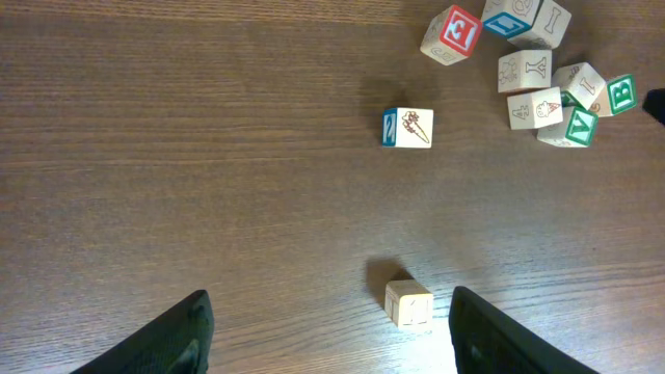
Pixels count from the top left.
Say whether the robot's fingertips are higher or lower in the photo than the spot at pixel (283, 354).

higher

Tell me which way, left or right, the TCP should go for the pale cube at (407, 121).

right

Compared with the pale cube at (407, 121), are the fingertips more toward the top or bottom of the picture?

bottom

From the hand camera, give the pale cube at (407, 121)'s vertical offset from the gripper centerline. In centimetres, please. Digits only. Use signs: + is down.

-0.5

